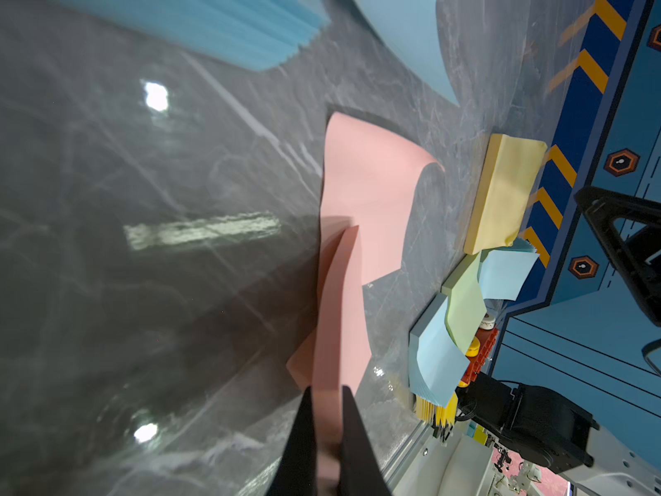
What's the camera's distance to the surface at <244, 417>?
approximately 0.110 m
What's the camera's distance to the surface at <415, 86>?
approximately 0.135 m
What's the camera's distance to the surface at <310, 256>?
approximately 0.112 m
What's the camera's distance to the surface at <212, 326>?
approximately 0.087 m
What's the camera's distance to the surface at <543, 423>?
approximately 0.362 m
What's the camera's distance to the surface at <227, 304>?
approximately 0.089 m
